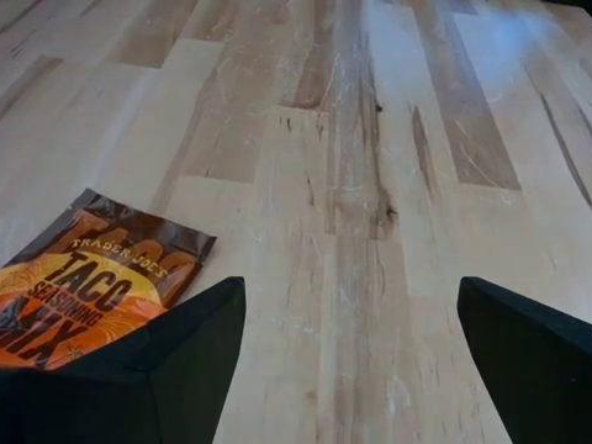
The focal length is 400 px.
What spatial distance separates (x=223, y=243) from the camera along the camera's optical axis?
8.27 inches

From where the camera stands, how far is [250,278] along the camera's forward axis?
198 mm

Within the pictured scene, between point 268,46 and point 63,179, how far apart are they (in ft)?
0.682

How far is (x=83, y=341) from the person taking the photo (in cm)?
15.7

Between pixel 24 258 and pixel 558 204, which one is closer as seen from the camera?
pixel 24 258

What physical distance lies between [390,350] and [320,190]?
0.339 feet

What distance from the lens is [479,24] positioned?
0.432 meters

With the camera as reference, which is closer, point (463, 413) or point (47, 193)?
point (463, 413)

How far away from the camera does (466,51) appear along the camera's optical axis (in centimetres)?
38.7

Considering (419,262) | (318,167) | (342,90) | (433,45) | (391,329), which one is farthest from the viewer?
(433,45)

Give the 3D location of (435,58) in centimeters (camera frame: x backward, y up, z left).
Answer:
(-36.8, 15.2, -13.1)

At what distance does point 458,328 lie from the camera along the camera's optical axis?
0.192m

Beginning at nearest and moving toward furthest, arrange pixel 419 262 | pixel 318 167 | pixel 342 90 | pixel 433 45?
pixel 419 262 → pixel 318 167 → pixel 342 90 → pixel 433 45

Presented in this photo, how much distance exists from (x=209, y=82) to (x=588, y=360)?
0.979ft

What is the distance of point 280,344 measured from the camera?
0.178 metres

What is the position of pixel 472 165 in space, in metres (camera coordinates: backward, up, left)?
(-0.273, 0.039, -0.123)

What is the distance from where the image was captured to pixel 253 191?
0.236 metres

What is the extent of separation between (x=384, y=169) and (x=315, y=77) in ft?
0.372

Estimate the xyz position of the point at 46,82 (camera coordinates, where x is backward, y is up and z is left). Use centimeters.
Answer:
(-28.3, 9.8, 17.6)

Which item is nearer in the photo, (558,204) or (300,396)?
(300,396)

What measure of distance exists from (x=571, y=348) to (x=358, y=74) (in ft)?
1.013

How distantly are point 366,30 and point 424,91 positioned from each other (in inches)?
4.24

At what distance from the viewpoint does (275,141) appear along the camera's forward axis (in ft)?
0.879
